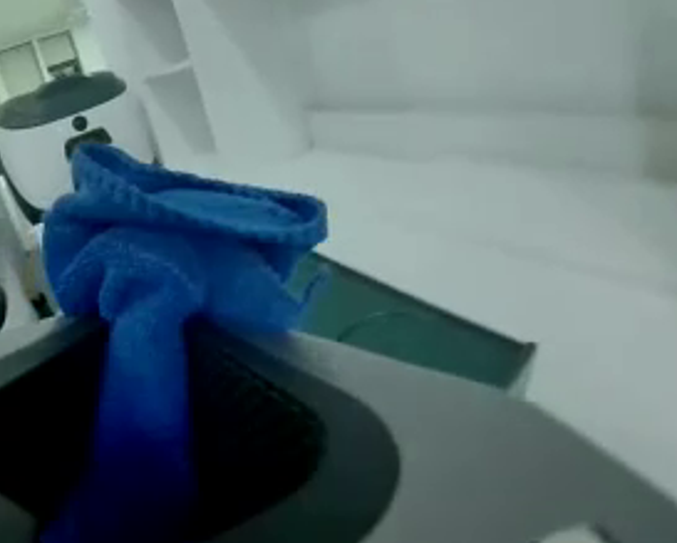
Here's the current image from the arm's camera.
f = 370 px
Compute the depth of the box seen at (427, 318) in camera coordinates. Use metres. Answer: 0.290 m
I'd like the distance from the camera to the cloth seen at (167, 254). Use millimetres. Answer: 96 mm
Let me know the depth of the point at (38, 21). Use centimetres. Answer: 227.3 cm
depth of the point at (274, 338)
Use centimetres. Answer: 10.0 cm
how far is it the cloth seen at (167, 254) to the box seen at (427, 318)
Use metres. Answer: 0.223 m
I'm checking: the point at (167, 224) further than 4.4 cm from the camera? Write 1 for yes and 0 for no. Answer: 1
